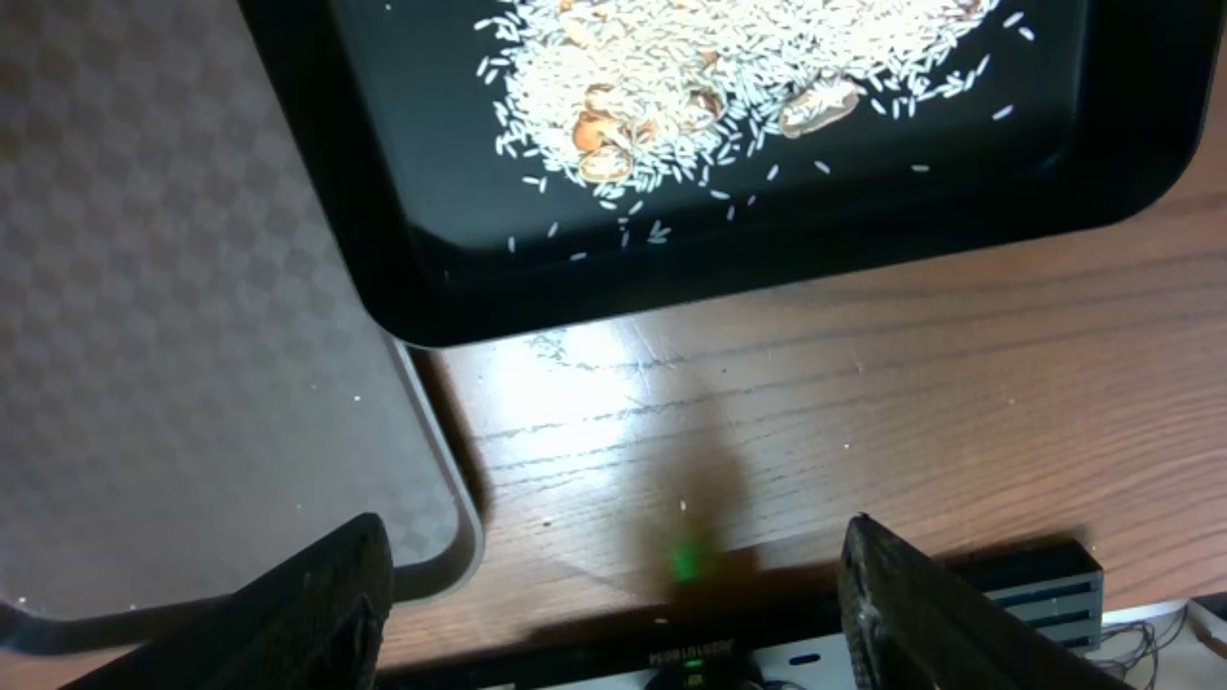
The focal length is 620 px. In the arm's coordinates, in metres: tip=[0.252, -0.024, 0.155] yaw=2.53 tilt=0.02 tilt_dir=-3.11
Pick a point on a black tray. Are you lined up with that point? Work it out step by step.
Black tray: pixel (1055, 171)
Spot straight below the gripper: (604, 262)
Error right in the picture ≈ 0.166 m
Error up in the picture ≈ 0.037 m
Picture right, in the arm's axes = (cos(yaw), sin(yaw)) = (cos(2.53), sin(2.53)) = (-0.819, 0.574)
Picture up, in the arm's axes = (-sin(yaw), cos(yaw)) = (-0.574, -0.819)
Move = error right × picture right + error up × picture up = 0.166 × (-0.819, 0.574) + 0.037 × (-0.574, -0.819) = (-0.157, 0.065) m
Goal = tip + move = (0.252, -0.024) + (-0.157, 0.065) = (0.095, 0.041) m
Length of the move = √((-0.157)² + 0.065²) = 0.170 m
Lined up (within 0.02 m)? 0.170 ≥ 0.02, so no
